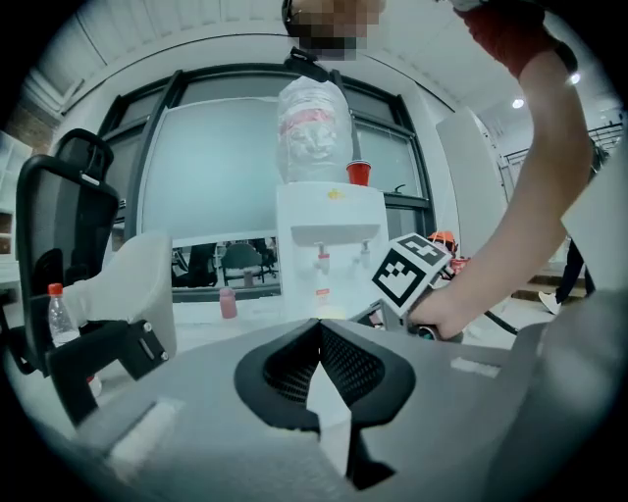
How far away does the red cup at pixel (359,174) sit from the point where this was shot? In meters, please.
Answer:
The depth is 0.392 meters.
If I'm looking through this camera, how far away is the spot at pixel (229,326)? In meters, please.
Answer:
Approximately 0.557 meters.
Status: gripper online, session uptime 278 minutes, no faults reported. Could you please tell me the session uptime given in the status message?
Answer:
The session uptime is 278 minutes.
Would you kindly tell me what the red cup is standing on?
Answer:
The white water dispenser
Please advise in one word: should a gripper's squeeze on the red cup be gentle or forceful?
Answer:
Gentle
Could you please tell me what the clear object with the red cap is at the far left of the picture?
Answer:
A plastic bottle
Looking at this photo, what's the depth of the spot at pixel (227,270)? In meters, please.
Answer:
Close to 0.933 meters.
